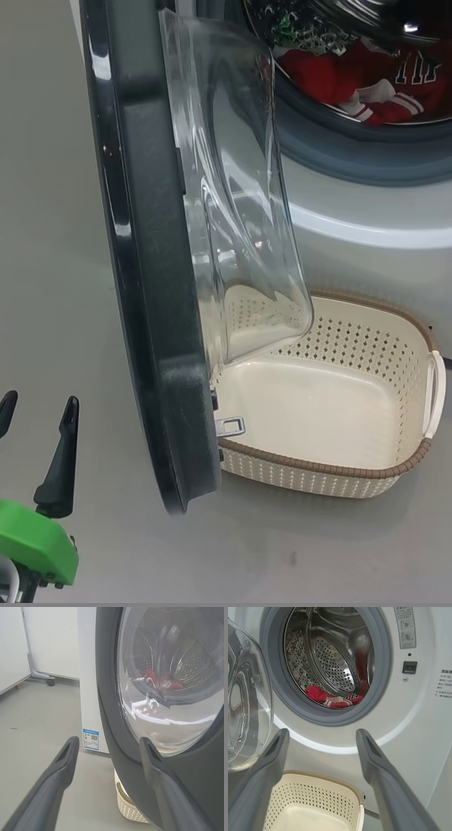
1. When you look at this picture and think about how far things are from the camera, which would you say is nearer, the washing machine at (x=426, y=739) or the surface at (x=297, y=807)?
The washing machine at (x=426, y=739) is nearer the lens.
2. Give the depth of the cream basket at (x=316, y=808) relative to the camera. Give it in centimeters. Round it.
Around 51 centimetres.
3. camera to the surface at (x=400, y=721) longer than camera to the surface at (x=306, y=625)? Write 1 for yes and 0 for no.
0
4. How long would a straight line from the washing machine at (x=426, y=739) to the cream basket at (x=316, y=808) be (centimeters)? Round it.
Looks like 37 centimetres.
